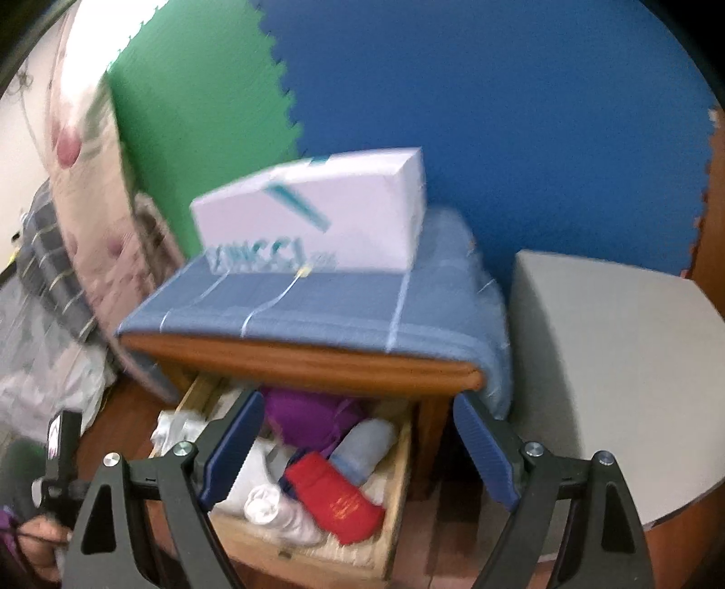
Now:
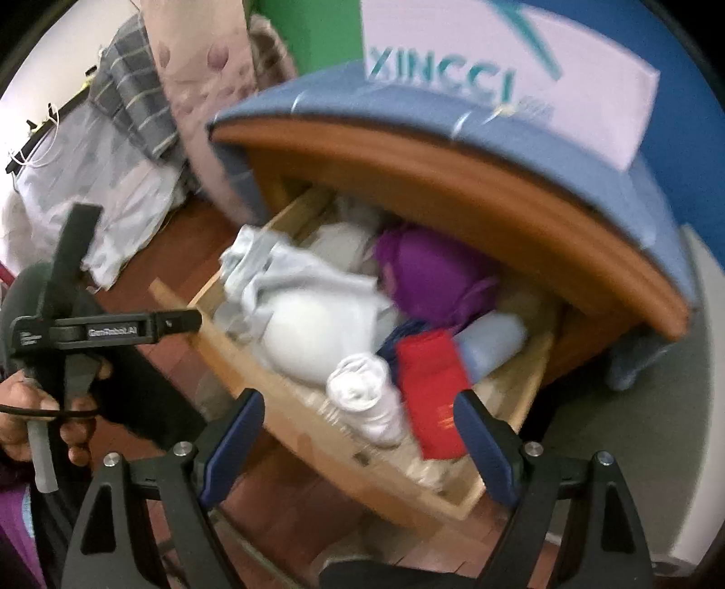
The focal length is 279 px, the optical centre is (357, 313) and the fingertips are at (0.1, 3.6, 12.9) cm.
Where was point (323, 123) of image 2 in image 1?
[180, 337]
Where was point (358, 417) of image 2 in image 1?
[272, 527]
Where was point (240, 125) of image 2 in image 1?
[136, 337]
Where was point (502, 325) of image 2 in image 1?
[369, 429]
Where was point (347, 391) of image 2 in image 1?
[259, 512]
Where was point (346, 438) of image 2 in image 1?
[269, 544]
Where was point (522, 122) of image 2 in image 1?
[316, 275]
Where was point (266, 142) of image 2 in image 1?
[155, 351]
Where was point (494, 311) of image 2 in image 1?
[363, 420]
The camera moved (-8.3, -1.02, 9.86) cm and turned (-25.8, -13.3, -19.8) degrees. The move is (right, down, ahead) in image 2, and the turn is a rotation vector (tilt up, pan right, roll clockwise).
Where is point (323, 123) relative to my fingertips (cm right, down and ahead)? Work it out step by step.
Match in image 1: (180, 337)
Lens distortion: too large to triangulate
Depth by eye ≈ 16.9 cm
Right of the camera ≈ -2.5 cm
Down from the camera ≈ -13.9 cm
Offset = (right, down, depth) - fingertips = (-2.5, -13.9, 16.9) - (0.1, 3.6, 12.9) = (-2.6, -17.5, 4.0) cm
Would closing now pinch that exact spot? no
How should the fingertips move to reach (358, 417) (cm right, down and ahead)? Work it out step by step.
Match in image 1: (272, 527)
Lens distortion: too large to triangulate
Depth by eye ≈ 20.4 cm
Right of the camera ≈ 0.1 cm
Down from the camera ≈ 8.0 cm
Offset = (right, down, depth) - fingertips = (0.1, 8.0, 20.4) - (0.1, 3.6, 12.9) = (0.0, 4.4, 7.5) cm
Would closing now pinch that exact spot? no
